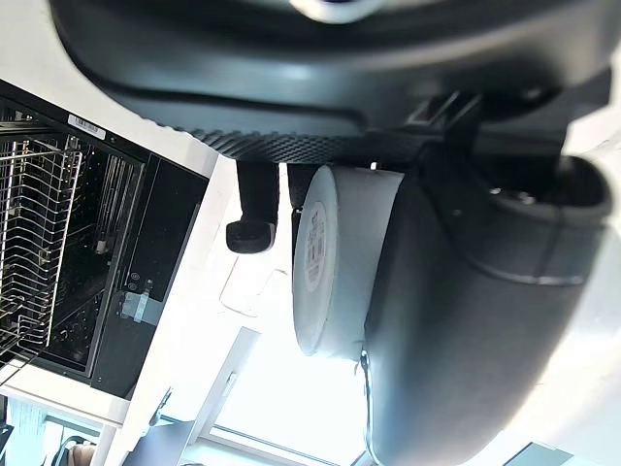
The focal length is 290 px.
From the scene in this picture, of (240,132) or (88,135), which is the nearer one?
(240,132)

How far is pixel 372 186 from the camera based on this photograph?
8.2 centimetres

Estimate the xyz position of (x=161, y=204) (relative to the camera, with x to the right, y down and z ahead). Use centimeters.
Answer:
(-28.4, -7.5, 50.1)

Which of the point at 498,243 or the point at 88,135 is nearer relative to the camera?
the point at 498,243

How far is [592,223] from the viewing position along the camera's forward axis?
0.131 ft

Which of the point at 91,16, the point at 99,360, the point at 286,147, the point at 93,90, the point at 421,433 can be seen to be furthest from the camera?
the point at 99,360

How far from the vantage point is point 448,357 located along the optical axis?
5.2 centimetres

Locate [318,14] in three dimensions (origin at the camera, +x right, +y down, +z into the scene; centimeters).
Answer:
(-0.1, -3.0, 3.7)

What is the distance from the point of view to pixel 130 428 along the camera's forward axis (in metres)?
0.672

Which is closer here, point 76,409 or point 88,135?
point 88,135

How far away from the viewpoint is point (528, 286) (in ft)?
0.142

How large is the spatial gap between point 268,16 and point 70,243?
0.717m

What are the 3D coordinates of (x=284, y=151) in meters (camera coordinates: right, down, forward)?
(-0.013, -0.032, 0.097)

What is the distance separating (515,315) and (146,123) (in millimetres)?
554

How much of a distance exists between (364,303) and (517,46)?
0.189 ft

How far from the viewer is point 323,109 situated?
4.9cm

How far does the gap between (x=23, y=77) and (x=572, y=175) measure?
2.237 ft

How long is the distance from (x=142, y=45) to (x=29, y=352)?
928mm

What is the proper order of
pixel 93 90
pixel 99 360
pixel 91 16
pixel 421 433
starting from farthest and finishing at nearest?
1. pixel 99 360
2. pixel 93 90
3. pixel 421 433
4. pixel 91 16

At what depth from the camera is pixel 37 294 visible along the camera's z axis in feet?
1.974

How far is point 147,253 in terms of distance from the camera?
21.21 inches

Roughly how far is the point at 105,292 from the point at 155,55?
68.9cm

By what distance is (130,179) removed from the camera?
1.612 ft
